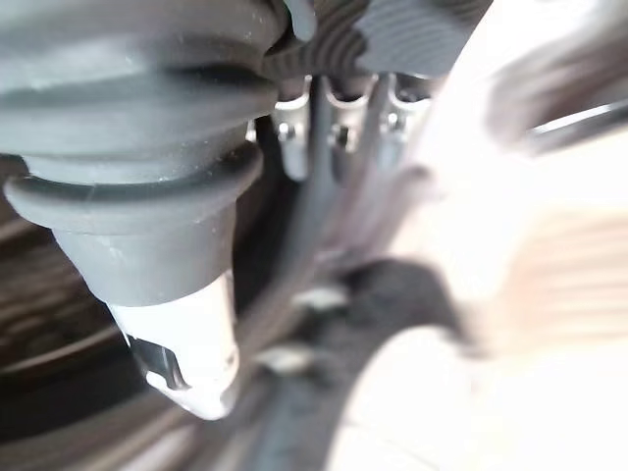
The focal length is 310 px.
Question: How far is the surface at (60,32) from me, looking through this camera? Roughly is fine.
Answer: 4 centimeters

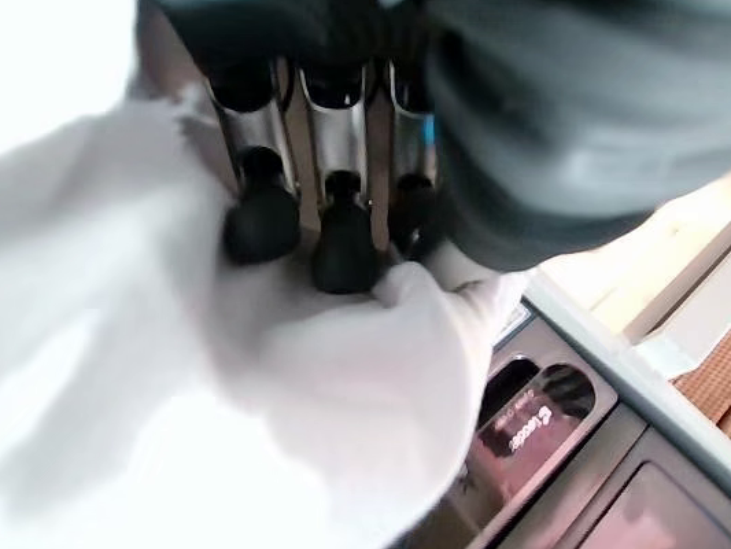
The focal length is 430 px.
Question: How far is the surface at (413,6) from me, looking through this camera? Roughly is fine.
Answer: 6 centimeters

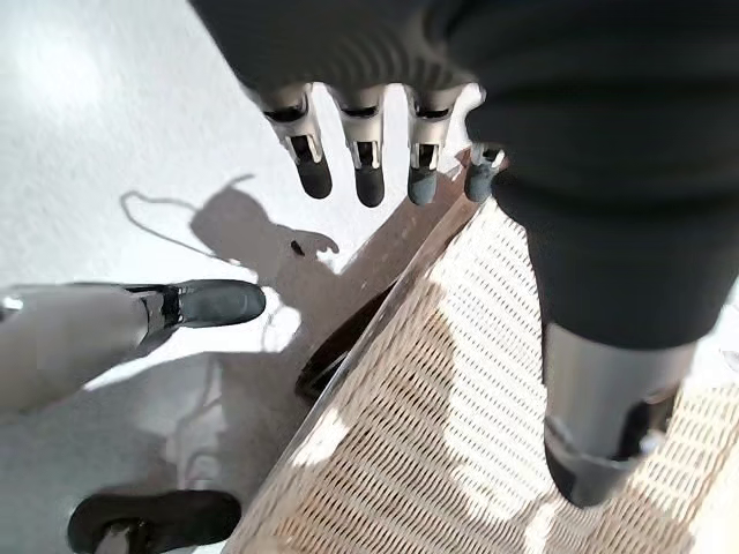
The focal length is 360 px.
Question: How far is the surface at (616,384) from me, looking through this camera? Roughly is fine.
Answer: 6 centimeters

